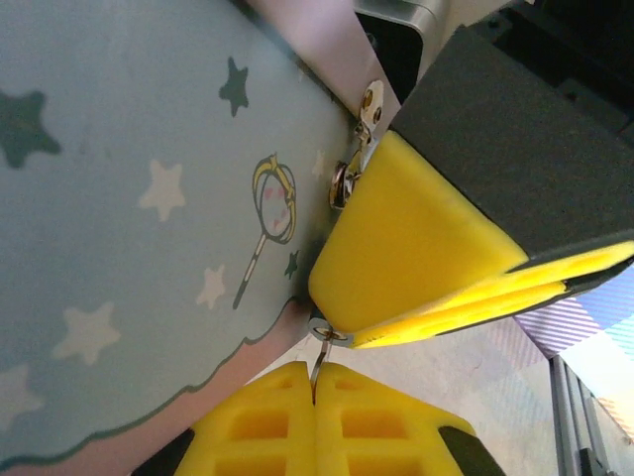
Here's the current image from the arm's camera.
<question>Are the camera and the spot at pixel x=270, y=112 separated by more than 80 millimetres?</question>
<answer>no</answer>
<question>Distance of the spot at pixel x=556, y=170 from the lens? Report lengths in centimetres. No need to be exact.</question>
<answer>~7 centimetres</answer>
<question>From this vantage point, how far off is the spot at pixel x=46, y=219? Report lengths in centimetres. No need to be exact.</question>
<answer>~4 centimetres</answer>
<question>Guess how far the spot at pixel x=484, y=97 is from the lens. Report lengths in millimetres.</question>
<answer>~77 millimetres</answer>
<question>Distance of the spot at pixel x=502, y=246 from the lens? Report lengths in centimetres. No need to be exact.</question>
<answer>~6 centimetres</answer>
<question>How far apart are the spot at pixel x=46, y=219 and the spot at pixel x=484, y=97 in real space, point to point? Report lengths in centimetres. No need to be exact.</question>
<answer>~8 centimetres</answer>
